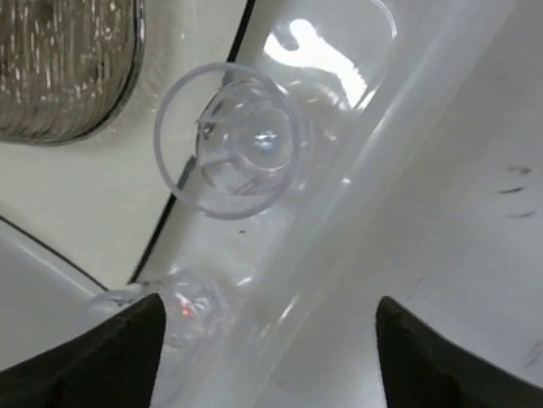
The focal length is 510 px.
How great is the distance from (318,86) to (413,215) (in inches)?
3.29

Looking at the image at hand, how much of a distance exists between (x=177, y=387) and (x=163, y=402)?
0.66 inches

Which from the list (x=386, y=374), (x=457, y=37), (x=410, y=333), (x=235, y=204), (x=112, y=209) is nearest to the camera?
(x=410, y=333)

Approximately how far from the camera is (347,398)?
0.966 feet

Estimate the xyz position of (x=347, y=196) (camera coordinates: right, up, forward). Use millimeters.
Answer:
(41, 4, 276)

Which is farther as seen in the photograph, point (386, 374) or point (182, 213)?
point (182, 213)

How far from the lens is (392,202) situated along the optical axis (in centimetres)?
27.0

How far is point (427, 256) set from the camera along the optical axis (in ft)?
0.881

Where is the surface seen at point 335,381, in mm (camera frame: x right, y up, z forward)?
(38, -105, 295)

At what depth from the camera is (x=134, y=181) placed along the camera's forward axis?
0.312m

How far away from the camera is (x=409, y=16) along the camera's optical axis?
0.830 ft

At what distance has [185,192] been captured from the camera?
0.302m

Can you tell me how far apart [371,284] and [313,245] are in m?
0.039

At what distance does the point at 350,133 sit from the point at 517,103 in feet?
0.268

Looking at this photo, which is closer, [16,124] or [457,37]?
[457,37]

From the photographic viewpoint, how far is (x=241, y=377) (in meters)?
0.313

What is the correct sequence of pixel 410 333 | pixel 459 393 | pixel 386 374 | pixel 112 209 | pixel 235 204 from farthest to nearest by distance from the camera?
pixel 112 209 > pixel 235 204 > pixel 386 374 > pixel 410 333 > pixel 459 393

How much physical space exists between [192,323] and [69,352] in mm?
224

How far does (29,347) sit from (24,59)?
19.4 centimetres

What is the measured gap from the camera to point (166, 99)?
29.2cm

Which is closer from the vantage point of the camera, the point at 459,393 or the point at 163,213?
the point at 459,393

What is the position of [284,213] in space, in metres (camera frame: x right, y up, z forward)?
(0.007, -0.005, 0.288)

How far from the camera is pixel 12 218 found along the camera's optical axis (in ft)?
1.128
